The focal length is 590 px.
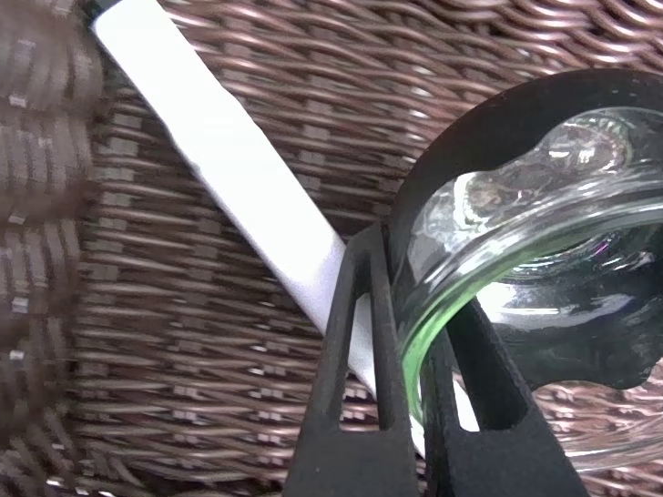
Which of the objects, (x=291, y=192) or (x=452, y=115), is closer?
(x=291, y=192)

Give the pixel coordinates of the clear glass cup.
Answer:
(632, 216)

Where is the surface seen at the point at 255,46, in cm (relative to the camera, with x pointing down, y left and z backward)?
(-4.7, 1.8, -13.9)

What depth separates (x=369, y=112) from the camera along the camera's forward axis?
0.480 feet

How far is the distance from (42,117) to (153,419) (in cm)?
7.1

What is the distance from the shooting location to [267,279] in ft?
0.468

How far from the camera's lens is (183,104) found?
11.7cm

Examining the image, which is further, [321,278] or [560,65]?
[560,65]

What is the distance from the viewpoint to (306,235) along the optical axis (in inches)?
4.84

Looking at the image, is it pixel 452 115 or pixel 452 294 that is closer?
pixel 452 294

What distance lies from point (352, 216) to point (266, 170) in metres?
0.033

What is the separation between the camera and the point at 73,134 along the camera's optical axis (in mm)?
122

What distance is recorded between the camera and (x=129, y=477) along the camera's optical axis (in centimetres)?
13.7

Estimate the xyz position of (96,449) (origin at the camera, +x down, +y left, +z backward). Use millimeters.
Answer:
(47, 55, -135)

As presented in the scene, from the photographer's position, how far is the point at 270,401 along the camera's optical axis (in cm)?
14.4

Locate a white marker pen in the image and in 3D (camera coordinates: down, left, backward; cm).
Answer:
(222, 151), at (-1.9, 2.2, -11.8)

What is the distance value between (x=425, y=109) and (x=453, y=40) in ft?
0.063

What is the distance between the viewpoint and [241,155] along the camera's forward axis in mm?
119
